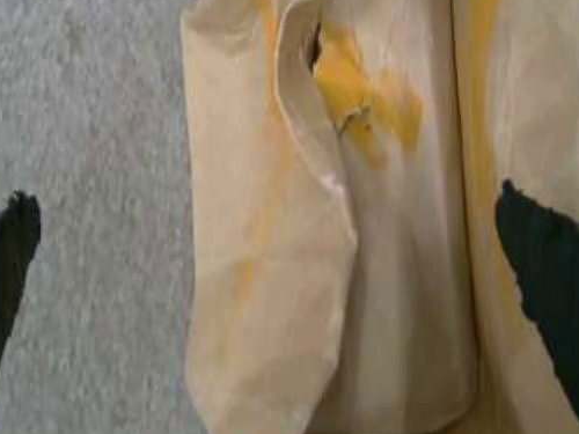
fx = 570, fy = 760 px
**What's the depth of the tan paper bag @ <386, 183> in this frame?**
184 mm, roughly.

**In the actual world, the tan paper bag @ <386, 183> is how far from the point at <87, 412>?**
Estimated: 117 mm.

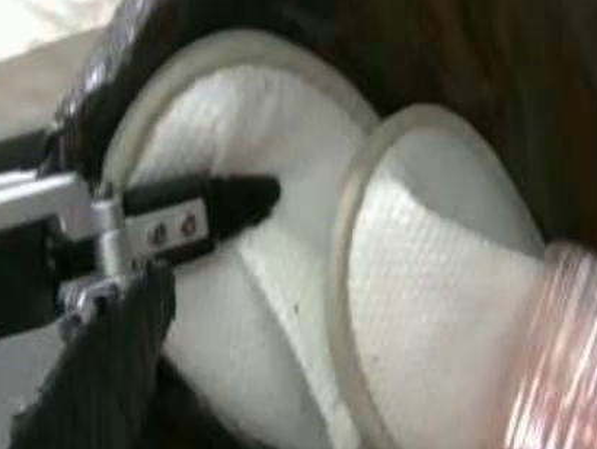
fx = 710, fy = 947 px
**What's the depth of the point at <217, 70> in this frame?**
230 mm, roughly.

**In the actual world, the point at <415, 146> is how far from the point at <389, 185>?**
Estimated: 17 mm.

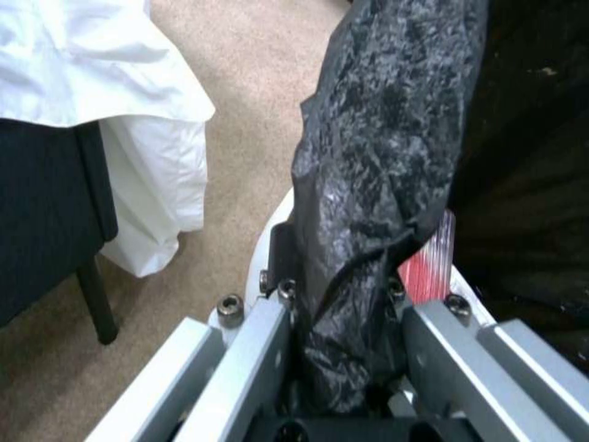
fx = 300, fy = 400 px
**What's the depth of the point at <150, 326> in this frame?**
480 mm, roughly.

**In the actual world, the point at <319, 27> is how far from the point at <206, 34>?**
Estimated: 495 mm.

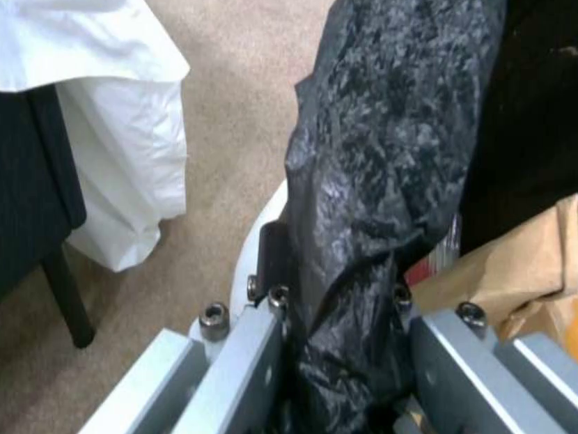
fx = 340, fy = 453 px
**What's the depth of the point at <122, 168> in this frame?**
384 mm, roughly.

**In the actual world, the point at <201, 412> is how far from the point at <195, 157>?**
Estimated: 631 mm.

